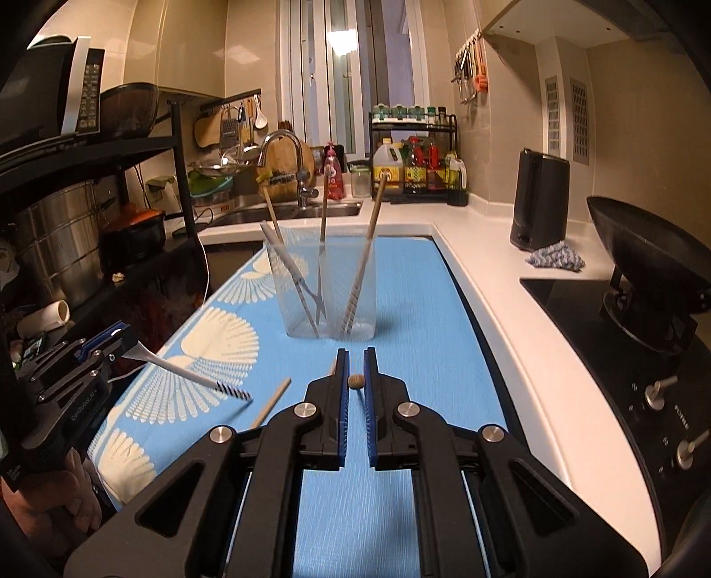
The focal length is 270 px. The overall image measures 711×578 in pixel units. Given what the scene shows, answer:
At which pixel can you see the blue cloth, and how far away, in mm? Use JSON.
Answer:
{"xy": [413, 311], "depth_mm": 464}

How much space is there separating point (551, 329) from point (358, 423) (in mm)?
285

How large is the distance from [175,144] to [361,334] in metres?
0.856

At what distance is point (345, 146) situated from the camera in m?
1.316

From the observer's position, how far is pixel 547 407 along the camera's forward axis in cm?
19.9

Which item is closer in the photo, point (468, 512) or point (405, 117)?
point (468, 512)

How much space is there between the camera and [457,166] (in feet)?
3.141

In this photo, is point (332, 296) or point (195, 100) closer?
point (332, 296)

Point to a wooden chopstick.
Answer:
(356,381)

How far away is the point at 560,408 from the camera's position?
7.60 inches

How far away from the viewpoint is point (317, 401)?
3.40 inches

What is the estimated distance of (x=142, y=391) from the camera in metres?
0.286

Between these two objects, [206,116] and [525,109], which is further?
[206,116]

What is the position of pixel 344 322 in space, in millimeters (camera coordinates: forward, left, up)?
(397, 16, -45)

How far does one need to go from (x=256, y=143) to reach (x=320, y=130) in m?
0.351

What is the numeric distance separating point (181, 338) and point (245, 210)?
1.071 m

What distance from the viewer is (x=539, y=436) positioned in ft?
0.605

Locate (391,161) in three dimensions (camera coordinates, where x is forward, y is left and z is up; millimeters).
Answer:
(1084, -156, 562)

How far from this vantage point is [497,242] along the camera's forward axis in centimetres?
62.5
